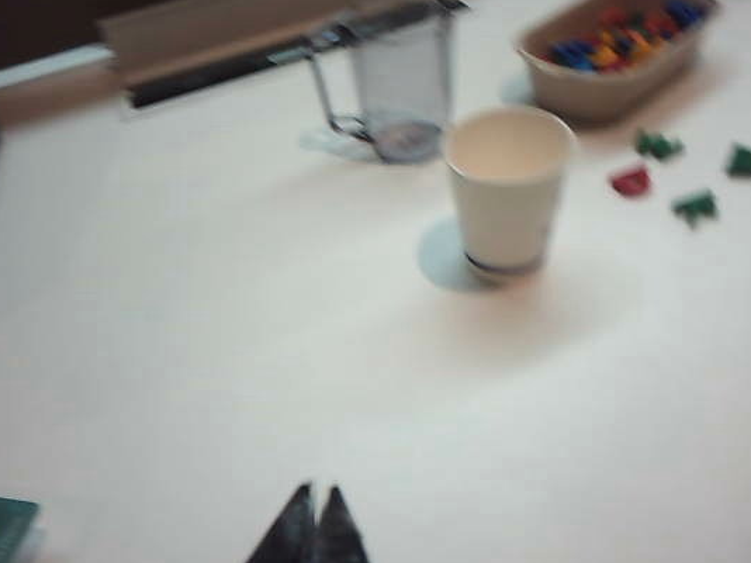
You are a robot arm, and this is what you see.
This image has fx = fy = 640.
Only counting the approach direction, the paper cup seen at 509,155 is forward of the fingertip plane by 31.4 cm.
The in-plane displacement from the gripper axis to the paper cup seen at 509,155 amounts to 8.8 cm to the right and 5.8 cm down.
